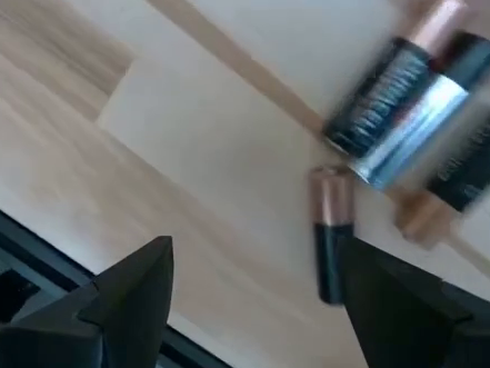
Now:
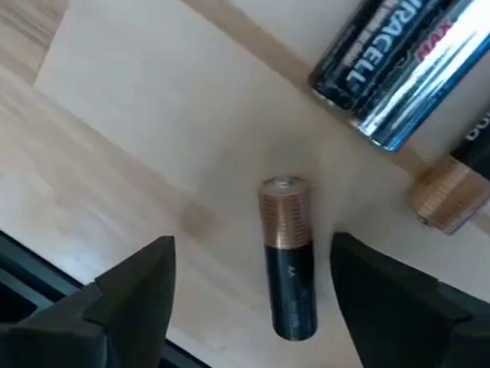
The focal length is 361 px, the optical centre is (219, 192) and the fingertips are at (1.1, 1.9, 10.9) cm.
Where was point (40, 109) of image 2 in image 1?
[99, 142]
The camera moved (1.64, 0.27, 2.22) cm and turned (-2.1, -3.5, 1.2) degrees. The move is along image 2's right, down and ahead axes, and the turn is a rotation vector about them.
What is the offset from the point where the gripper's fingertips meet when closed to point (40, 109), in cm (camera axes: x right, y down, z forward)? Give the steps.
Same point in image 1: (99, 142)
Lens distortion: small
With the camera's turn undone = (99, 142) rotated by (2.1, 3.5, -1.2) degrees = (121, 132)
Disparity in x = 121 - 40 = 81 px
Pixels from centre = 121 - 219 = -98 px
Depth = (focal length * move right - pixels from centre * move ahead) / disparity = (361 * 1.64 - (-98) * 2.22) / 81 = (592.04 - (-217.56)) / 81 = 809.6 / 81 = 10.0 cm
Right of the camera = (x - centre x) * depth / focal length = (40 - 219) * 10.0 / 361 = -5.0 cm
Down from the camera = (y - centre y) * depth / focal length = (109 - 192) * 10.0 / 361 = -2.3 cm
Offset = (right, down, depth) - fingertips = (-5.0, -2.3, 10.0) - (1.1, 1.9, 10.9) = (-6.1, -4.2, -0.9) cm
Between the fingers? no
